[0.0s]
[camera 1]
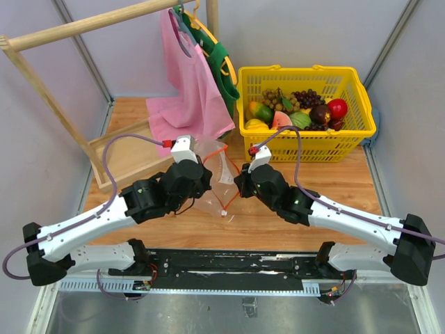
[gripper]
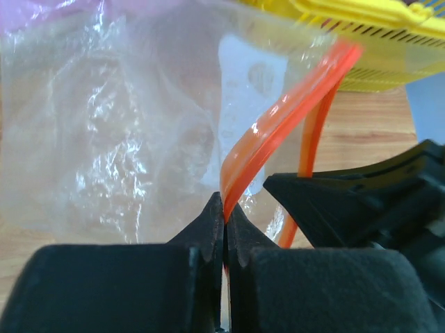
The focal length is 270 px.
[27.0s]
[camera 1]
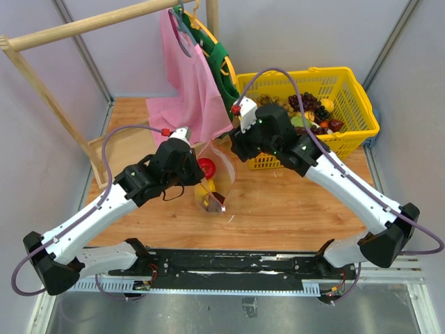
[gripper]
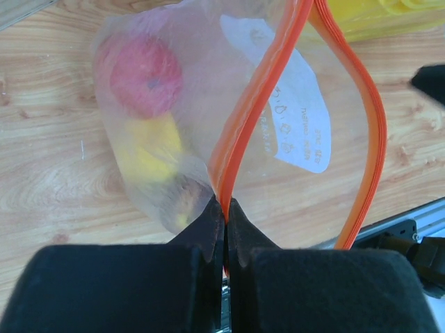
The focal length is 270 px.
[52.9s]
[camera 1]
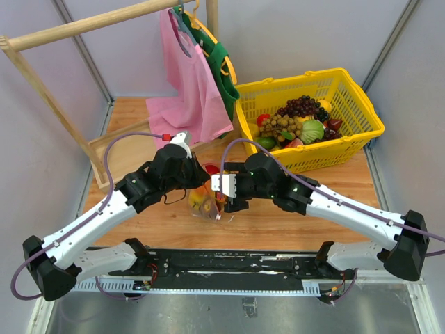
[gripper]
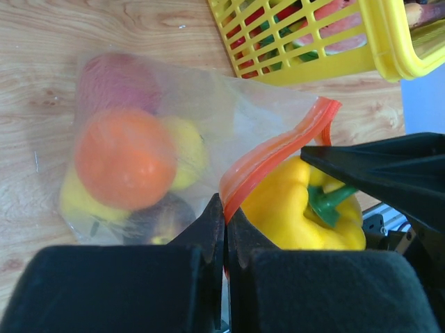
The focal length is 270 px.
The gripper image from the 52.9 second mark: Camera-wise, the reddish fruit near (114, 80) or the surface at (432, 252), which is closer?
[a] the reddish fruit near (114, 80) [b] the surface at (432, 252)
[b]
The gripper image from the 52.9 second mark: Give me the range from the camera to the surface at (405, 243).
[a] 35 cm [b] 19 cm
[b]
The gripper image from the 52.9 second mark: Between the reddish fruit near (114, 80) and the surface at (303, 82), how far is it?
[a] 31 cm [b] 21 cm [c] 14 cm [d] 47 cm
[b]
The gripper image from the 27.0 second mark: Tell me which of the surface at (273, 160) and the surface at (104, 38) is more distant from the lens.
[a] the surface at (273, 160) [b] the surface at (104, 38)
[a]
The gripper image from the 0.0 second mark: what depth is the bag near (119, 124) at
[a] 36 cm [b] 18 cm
[a]
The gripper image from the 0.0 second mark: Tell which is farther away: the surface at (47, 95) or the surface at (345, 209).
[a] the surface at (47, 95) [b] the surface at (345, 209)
[a]
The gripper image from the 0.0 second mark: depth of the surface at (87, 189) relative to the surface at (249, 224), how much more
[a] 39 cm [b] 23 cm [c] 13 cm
[b]
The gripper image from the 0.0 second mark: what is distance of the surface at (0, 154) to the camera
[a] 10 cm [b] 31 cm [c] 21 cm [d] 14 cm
[b]
